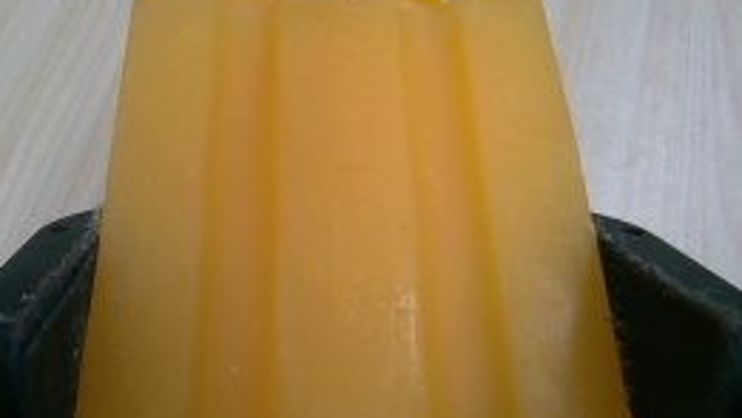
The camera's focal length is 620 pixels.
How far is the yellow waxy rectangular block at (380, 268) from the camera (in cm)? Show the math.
True span ≈ 6.5 cm
Edges: (100, 268), (598, 268)
Apparent span = 598 - 100 = 498 px
Distance from the camera = focal length * true span / apparent span = 620 * 6.5 / 498 = 8.1 cm
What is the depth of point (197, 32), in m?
0.093
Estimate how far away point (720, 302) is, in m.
0.067
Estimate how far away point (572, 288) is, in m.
0.079
